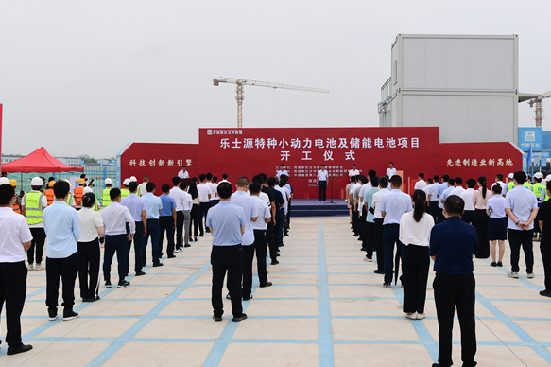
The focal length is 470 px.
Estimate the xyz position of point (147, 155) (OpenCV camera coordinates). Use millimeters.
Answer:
(-5594, -1236, 20539)

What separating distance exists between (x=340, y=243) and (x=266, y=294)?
4.94 m

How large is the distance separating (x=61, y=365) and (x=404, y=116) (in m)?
21.6

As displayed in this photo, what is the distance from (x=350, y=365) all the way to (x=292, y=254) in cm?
586

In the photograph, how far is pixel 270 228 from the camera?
8810mm

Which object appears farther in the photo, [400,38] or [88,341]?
[400,38]

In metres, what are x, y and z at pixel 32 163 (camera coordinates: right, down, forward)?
(-8.50, -0.72, 16.50)

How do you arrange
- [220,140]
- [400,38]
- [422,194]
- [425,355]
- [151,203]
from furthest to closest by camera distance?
[400,38] > [220,140] > [151,203] > [422,194] > [425,355]

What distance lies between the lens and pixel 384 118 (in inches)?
1224

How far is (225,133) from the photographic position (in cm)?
1978

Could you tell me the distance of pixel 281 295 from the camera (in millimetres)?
6780

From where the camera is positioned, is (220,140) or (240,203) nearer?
(240,203)

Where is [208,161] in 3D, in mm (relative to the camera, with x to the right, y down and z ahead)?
(-2845, -955, 19831)

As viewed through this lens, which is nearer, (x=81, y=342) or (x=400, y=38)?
(x=81, y=342)

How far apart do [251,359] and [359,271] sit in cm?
419

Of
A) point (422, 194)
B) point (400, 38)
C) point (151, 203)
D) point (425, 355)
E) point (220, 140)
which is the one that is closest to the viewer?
point (425, 355)

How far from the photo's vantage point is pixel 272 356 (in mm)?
4515

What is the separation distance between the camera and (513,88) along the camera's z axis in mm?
23355

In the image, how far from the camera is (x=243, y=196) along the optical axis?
6.20m

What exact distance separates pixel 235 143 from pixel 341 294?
13.7 m

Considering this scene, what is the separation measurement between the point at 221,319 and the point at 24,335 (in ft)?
7.04

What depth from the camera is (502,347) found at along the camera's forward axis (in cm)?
469

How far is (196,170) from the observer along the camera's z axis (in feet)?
67.4
